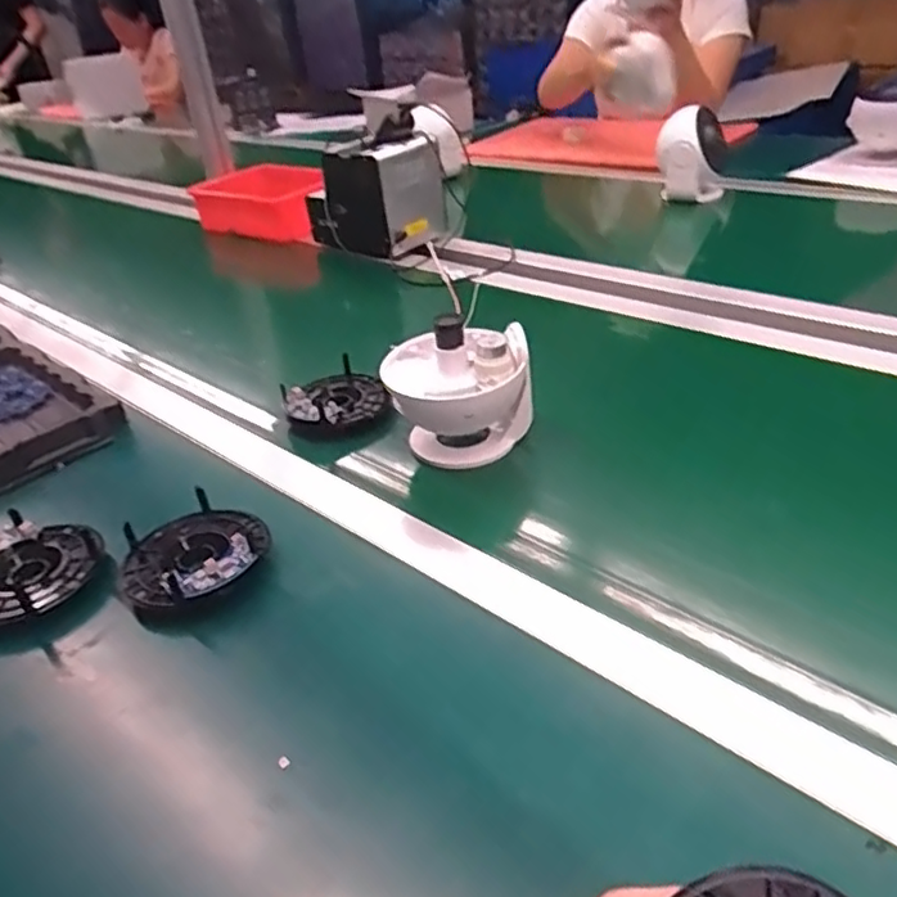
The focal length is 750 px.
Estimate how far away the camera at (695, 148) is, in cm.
118.6
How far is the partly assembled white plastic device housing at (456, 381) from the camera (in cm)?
63.3
